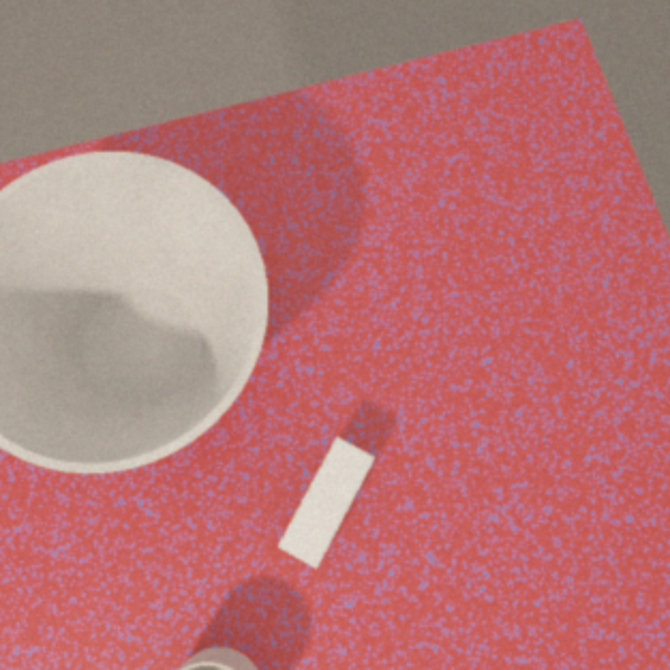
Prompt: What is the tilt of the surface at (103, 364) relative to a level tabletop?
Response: 0°

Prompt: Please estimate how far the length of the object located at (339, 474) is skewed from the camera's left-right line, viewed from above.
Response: 62°

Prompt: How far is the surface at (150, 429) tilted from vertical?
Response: 29°

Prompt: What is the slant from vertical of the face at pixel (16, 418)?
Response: 24°

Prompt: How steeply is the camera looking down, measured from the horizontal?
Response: 74°

